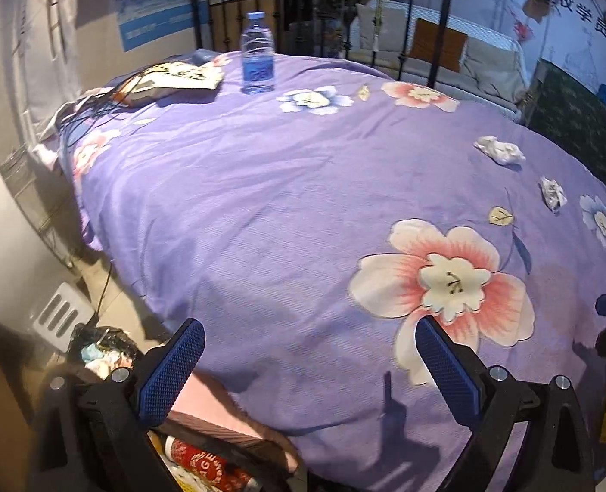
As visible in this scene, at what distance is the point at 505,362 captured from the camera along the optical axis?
0.442ft

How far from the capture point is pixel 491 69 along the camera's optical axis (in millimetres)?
1004

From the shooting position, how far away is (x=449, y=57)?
3.846ft

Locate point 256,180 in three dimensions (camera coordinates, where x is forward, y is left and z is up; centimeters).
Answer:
(25.6, 4.6, 6.5)

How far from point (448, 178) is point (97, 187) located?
47.6 centimetres

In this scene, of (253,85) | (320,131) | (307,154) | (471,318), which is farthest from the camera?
(253,85)

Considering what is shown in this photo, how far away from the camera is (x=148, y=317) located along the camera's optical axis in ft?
2.684

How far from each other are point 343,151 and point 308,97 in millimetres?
220

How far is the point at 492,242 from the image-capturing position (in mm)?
214

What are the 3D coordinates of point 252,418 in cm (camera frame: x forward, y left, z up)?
(19.8, 4.6, -15.4)

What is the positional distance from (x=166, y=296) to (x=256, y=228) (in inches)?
4.51

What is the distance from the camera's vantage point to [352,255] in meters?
0.199

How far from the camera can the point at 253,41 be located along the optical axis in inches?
15.61

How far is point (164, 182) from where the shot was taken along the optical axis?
265mm

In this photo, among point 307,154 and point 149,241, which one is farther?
point 307,154

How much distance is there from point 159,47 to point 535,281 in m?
1.585

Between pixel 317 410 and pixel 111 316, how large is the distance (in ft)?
3.338

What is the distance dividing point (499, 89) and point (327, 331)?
155.3 centimetres

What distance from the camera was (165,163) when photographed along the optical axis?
287 mm

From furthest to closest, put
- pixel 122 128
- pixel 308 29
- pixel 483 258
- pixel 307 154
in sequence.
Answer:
pixel 308 29
pixel 122 128
pixel 307 154
pixel 483 258

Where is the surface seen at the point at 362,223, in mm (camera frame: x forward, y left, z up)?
(221, -50, 19)

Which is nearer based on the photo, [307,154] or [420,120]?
[307,154]

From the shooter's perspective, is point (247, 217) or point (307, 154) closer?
point (247, 217)
